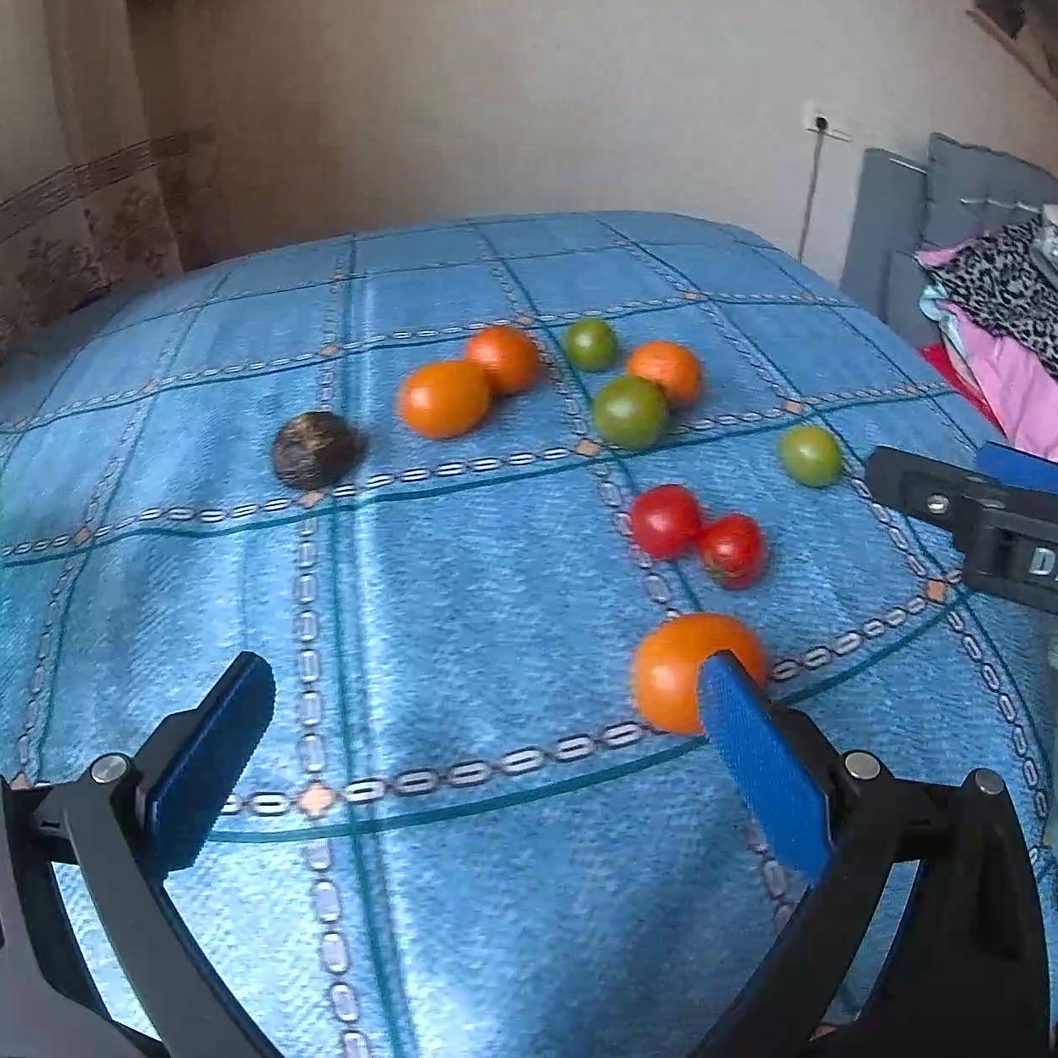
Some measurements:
(1) Determine the physical width of the large green tomato at pixel (631, 408). Use cm.
Solution: 3.3
(2) Tell me how far into the scene the blue patterned cloth sits, measured from the camera. Use cm.
Solution: 12.2
(3) distance from camera to the large green tomato at pixel (631, 408) (cm)?
Solution: 21.5
